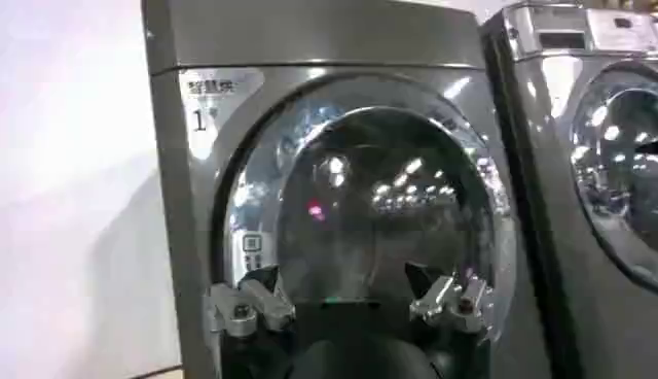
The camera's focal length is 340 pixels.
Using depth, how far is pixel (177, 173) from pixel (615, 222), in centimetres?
88.3 cm
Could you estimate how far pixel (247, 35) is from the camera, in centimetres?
54.9 cm
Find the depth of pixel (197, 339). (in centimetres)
48.3 cm
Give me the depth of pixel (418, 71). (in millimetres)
659 mm
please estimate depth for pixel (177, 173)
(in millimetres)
503 mm
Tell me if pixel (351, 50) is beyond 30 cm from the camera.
Yes
